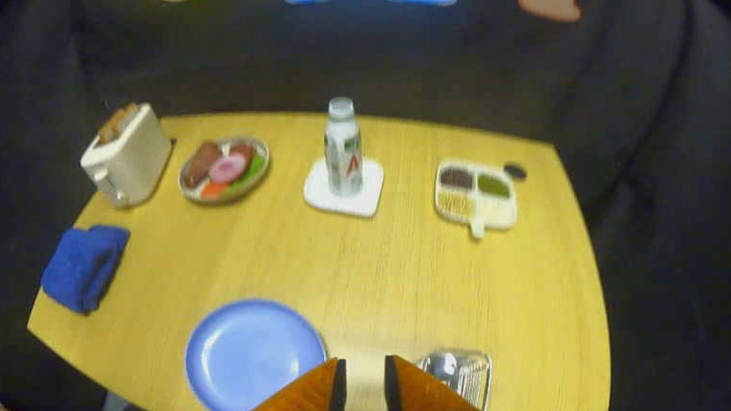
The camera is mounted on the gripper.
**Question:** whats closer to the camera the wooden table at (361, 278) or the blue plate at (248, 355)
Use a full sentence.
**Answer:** Looking at the wooden table at (361, 278) and the blue plate at (248, 355), what sits nearer the lens is the blue plate.

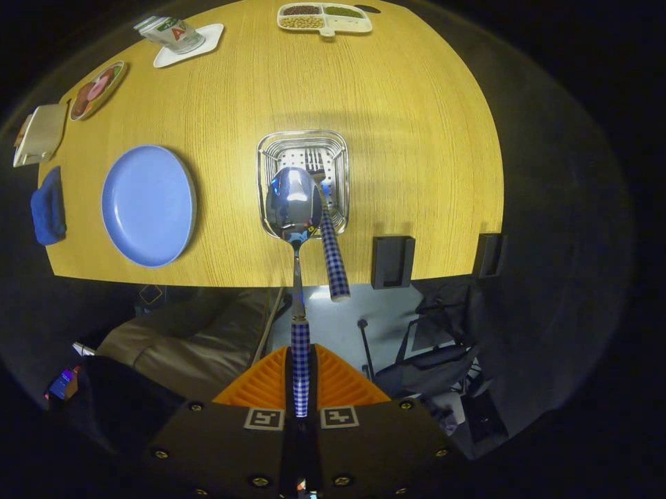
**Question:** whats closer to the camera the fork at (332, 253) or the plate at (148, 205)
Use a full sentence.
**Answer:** Looking at the fork at (332, 253) and the plate at (148, 205), what sits nearer the lens is the fork.

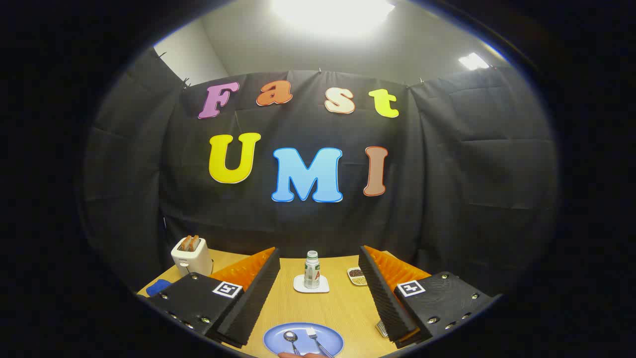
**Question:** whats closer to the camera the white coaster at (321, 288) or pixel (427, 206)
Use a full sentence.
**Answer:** Looking at the white coaster at (321, 288) and pixel (427, 206), what sits nearer the lens is the white coaster at (321, 288).

